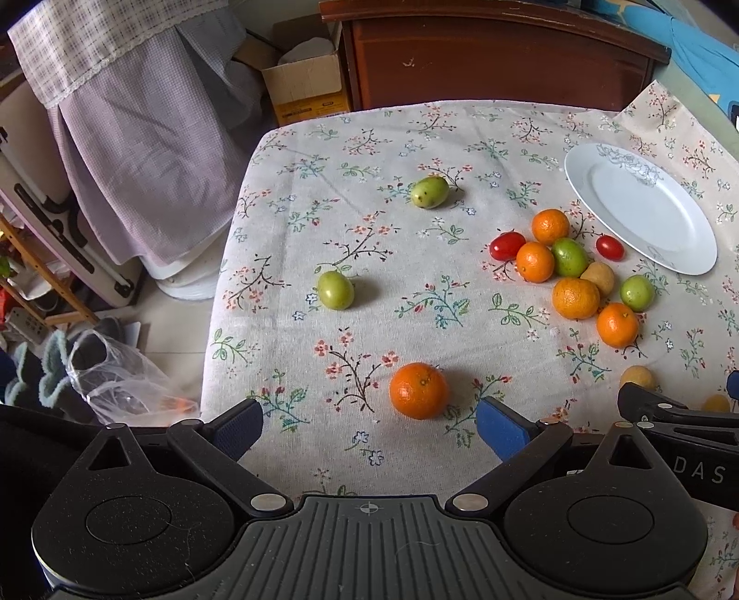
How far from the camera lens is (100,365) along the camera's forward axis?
0.413 m

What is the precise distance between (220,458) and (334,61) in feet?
1.828

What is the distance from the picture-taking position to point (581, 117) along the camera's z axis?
363 mm

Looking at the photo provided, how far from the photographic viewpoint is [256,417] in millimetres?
127

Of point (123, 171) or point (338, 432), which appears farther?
point (123, 171)

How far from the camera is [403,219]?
283 mm

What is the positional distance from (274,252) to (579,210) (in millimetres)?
284

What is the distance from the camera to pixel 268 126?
52.6cm

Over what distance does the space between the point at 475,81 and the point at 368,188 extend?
0.232 meters

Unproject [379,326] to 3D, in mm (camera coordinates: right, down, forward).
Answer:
(6, 5, 229)

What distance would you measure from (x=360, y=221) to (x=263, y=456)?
0.653 feet

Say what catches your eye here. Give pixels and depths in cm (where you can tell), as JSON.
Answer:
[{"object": "clear plastic bag", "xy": [115, 378]}, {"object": "cardboard box", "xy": [304, 78], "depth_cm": 44.2}, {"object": "brown wooden cabinet", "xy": [494, 60], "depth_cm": 32.3}]

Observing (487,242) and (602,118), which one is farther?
(602,118)

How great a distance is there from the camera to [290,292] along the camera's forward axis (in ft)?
0.830

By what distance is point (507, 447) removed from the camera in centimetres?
10.7

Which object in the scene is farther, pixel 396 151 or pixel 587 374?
pixel 396 151

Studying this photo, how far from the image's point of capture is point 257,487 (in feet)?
0.215

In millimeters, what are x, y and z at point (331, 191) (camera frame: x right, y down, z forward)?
(-37, -122, 313)
